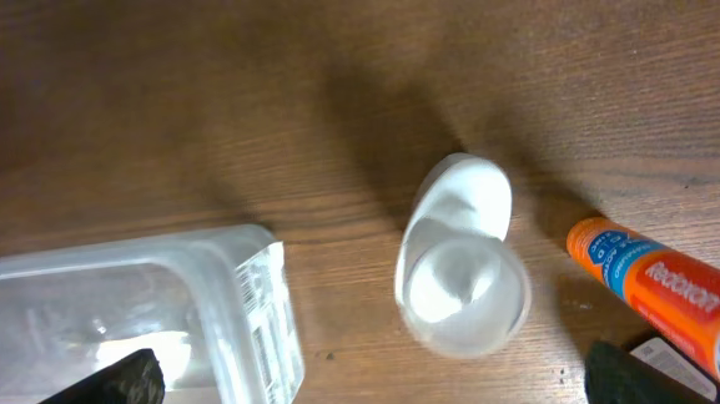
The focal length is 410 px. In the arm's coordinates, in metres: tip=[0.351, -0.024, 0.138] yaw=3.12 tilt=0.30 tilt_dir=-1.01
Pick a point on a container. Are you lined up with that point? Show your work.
Container: pixel (698, 303)
Where the gripper would land: (400, 237)
Offset right in the image ≈ 0.093 m
Offset up in the image ≈ 0.008 m (measured parallel to the ground, though from here the point appears below the landing spot)
Image right, in the arm's axes = (cos(yaw), sin(yaw)) = (cos(3.12), sin(3.12)) = (-1.000, 0.022)
Image up, in the arm's axes = (-sin(yaw), cos(yaw)) = (-0.022, -1.000)
Move = offset right · image right + offset up · image up = 0.093 · (-1.000, 0.022) + 0.008 · (-0.022, -1.000) = (-0.093, -0.006) m
New position = tip + move = (0.351, -0.024) + (-0.093, -0.006) = (0.258, -0.030) m
Distance to move = √((-0.093)² + (-0.006)²) = 0.093 m
Lined up (within 0.02 m)? 0.093 ≥ 0.02, so no
